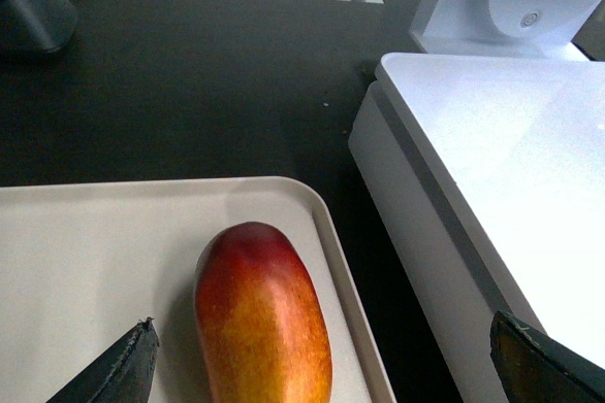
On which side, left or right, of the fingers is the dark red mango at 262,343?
left
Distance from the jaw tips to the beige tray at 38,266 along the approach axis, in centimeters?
approx. 12.0 centimetres
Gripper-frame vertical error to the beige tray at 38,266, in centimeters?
6.7 centimetres down
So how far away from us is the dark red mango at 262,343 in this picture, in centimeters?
approx. 17.0 centimetres
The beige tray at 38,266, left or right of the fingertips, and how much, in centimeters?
15.0 centimetres left
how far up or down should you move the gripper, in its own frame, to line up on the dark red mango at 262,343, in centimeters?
5.5 centimetres down
